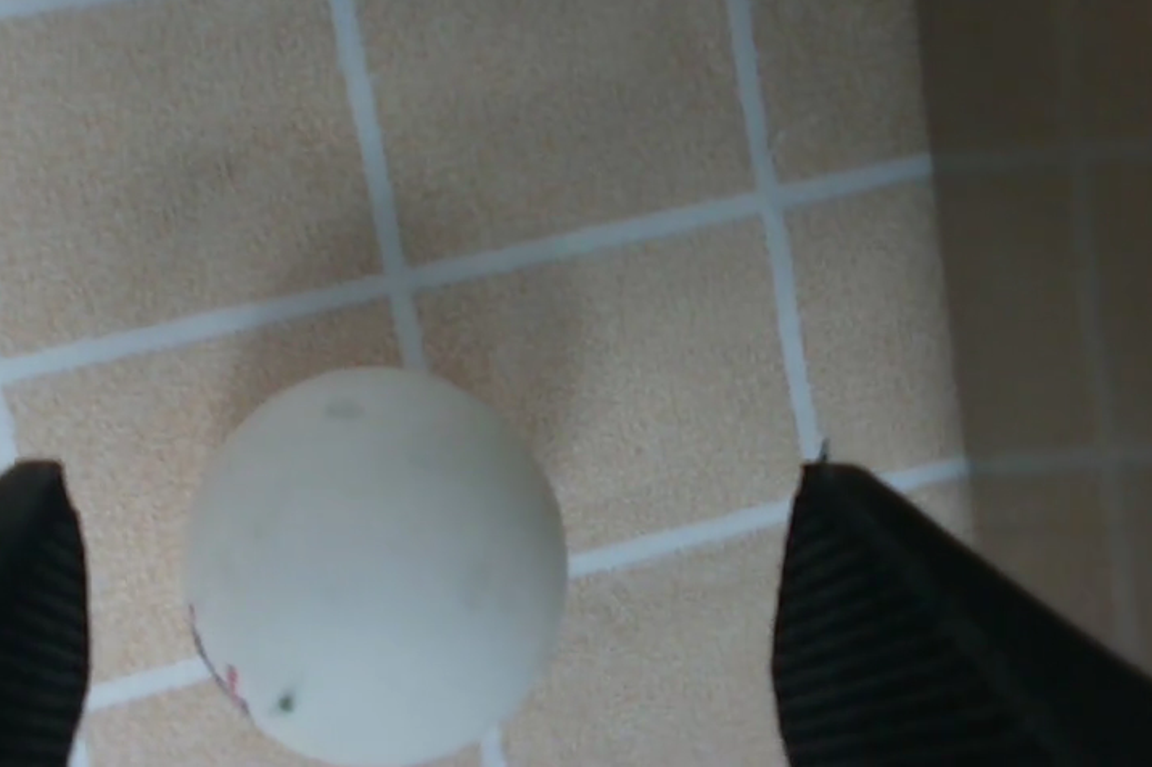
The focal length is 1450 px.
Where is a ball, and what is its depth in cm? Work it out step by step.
Pixel: (375, 531)
Edges: (185, 567), (567, 567)
Size in pixels = 567 - 185 = 382 px
Actual size: about 3.8 cm
Depth = focal length * actual size / size in pixels = 1450 * 3.8 / 382 = 14.4 cm
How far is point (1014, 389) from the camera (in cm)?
16.7
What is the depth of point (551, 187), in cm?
17.5
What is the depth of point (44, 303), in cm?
16.4
